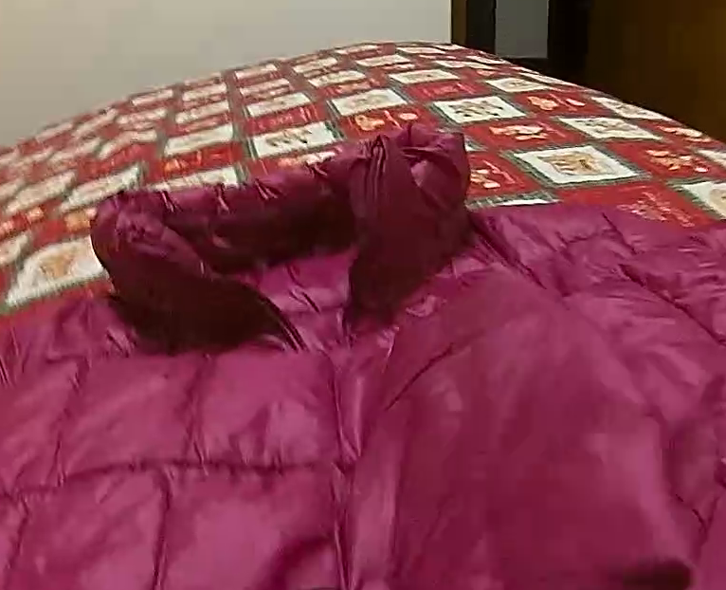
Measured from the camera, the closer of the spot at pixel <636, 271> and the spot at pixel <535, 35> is the spot at pixel <636, 271>.
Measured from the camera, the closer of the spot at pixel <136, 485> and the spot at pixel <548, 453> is the spot at pixel <548, 453>.
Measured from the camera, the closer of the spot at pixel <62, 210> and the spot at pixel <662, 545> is the spot at pixel <662, 545>.
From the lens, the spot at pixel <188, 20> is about 63.4 inches away.
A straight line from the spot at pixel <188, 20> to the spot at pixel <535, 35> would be 97.8 inches long.
